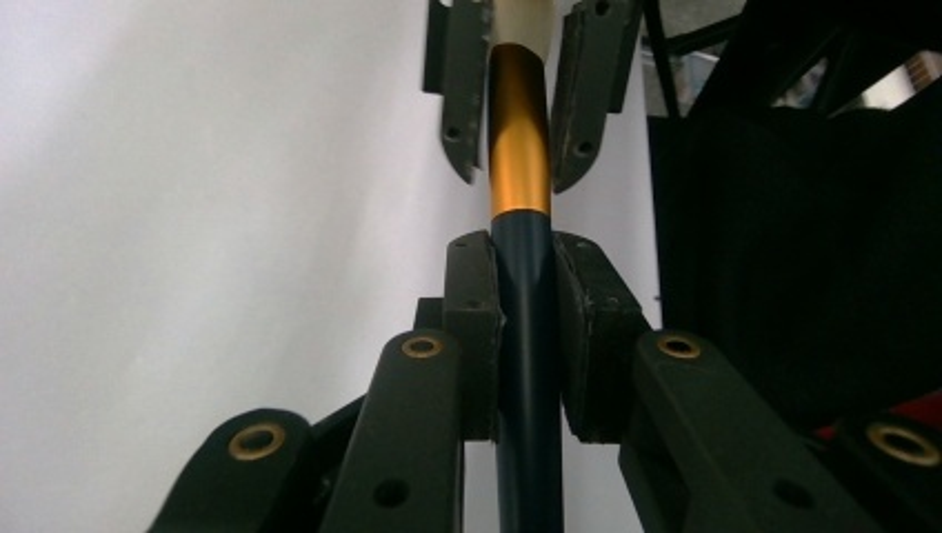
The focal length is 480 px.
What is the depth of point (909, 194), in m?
0.196
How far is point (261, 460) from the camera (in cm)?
5.5
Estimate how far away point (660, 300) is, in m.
0.202
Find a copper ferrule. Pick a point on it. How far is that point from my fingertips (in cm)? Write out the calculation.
Where the fingertips would meet: at (512, 298), depth ≈ 11.4 cm
Copper ferrule: at (514, 81), depth ≈ 10.1 cm
Ahead = object depth - fingertip depth = 10.1 - 11.4 = -1.3 cm
Right of the fingertips ≈ -0.1 cm
Down from the fingertips ≈ -4.6 cm
Distance = sqrt(ahead^2 + right^2 + down^2) = sqrt((-1.3)^2 + (-0.1)^2 + (-4.6)^2) = 4.8 cm
